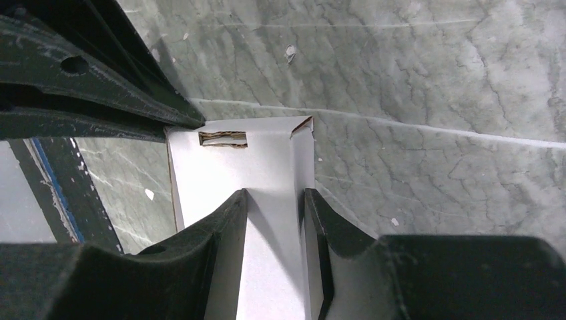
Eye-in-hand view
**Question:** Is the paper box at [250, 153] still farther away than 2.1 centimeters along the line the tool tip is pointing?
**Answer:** No.

